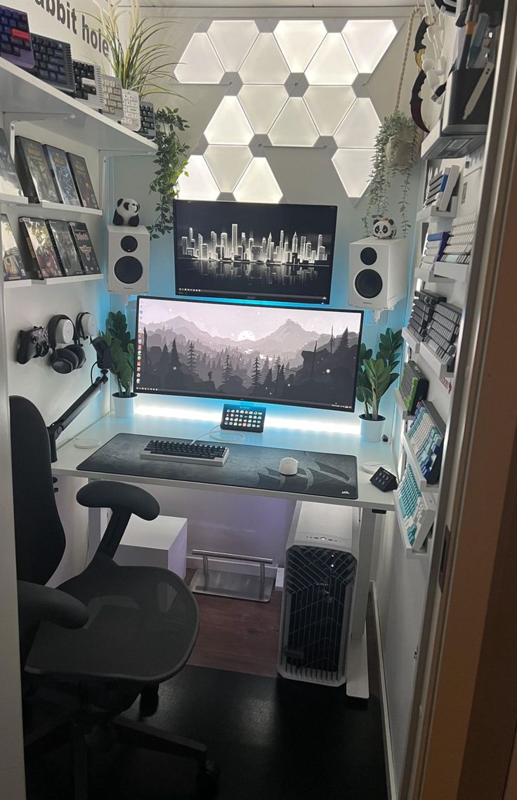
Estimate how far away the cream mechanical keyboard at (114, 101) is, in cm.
196.9
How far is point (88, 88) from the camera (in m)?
1.815
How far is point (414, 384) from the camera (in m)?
1.727
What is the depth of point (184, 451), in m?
2.230
